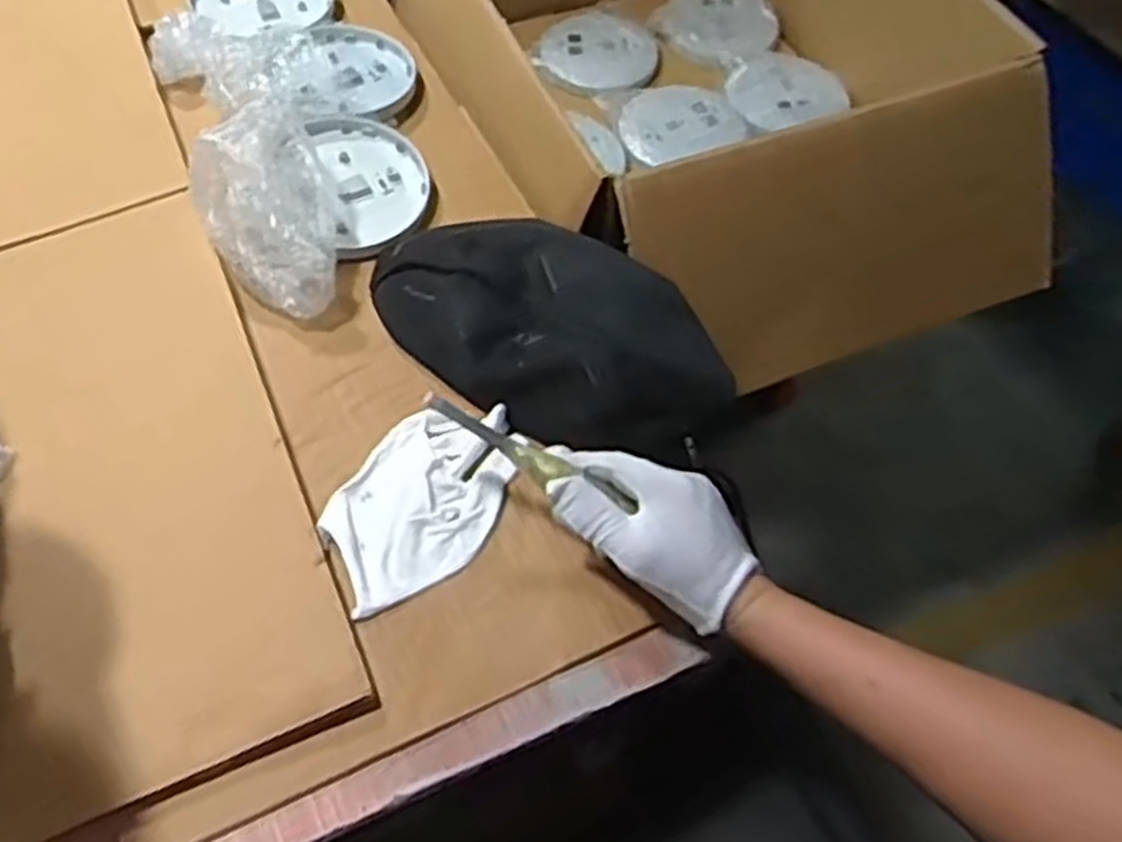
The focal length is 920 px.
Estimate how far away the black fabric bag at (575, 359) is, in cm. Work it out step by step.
Edges: (394, 245), (715, 421)
Physical size ~ 26.1 cm
Size in pixels = sqrt((715 - 394)**2 + (421 - 245)**2) = 366 px
Distance from the camera = focal length * physical size / size in pixels = 920 * 26.1 / 366 = 65.6 cm
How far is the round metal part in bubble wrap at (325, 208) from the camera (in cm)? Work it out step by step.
Edges: (236, 279), (394, 129)
Physical size ~ 16.8 cm
Size in pixels = sqrt((394 - 236)**2 + (279 - 129)**2) = 218 px
Distance from the camera = focal length * physical size / size in pixels = 920 * 16.8 / 218 = 70.9 cm
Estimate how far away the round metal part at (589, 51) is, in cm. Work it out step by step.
Edges: (533, 51), (659, 51)
Physical size ~ 14.9 cm
Size in pixels = 659 - 533 = 126 px
Distance from the camera = focal length * physical size / size in pixels = 920 * 14.9 / 126 = 108.8 cm
